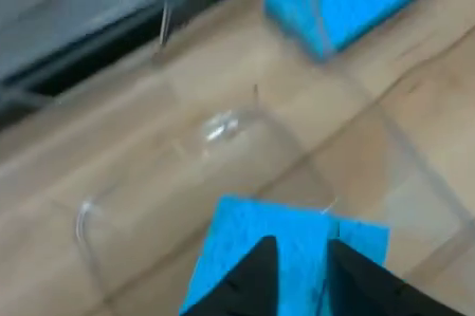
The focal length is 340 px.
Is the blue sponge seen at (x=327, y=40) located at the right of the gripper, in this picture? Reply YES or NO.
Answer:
YES
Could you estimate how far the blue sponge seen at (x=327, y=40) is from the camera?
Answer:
283 millimetres
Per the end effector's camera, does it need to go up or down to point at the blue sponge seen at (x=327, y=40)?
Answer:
Up
